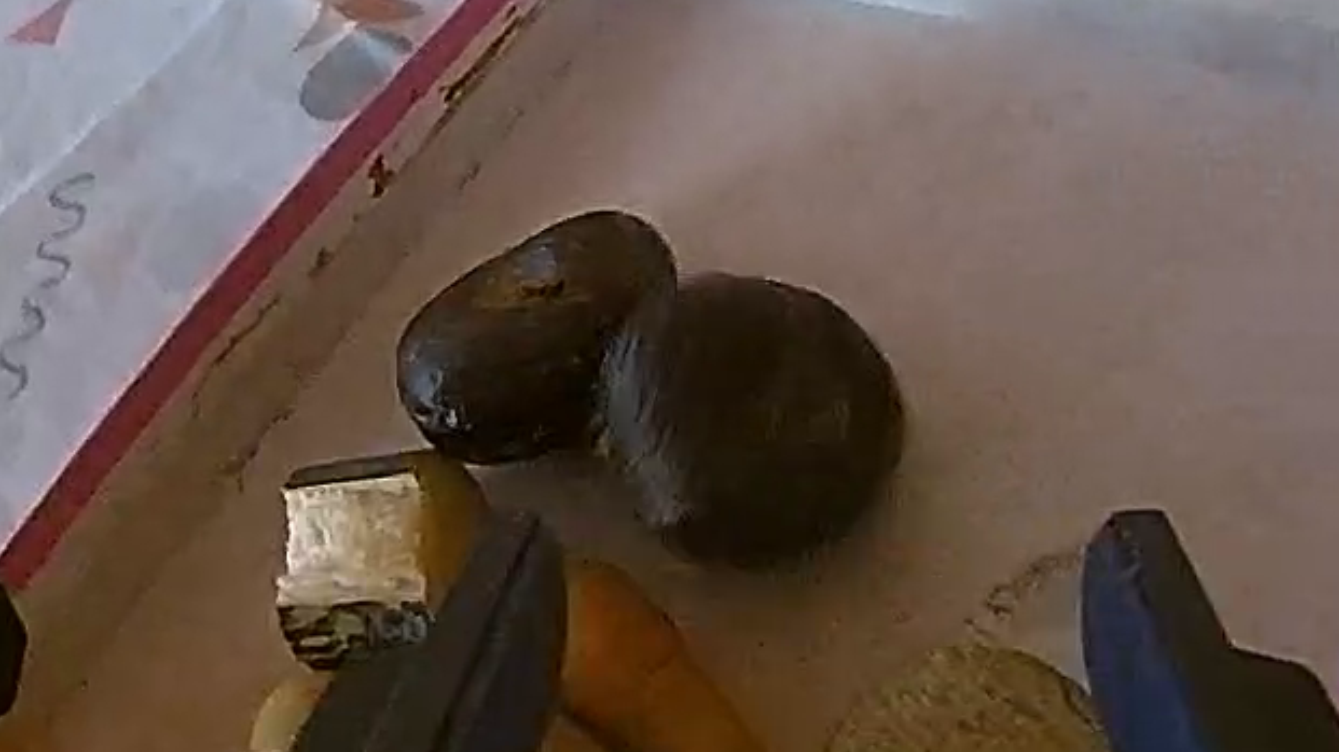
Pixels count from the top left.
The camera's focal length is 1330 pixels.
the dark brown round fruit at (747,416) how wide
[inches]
1.6 in
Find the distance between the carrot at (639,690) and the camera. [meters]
0.163 m
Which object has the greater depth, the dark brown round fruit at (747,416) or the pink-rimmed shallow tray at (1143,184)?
the pink-rimmed shallow tray
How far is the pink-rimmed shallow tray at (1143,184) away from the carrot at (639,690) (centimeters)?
12.0 cm
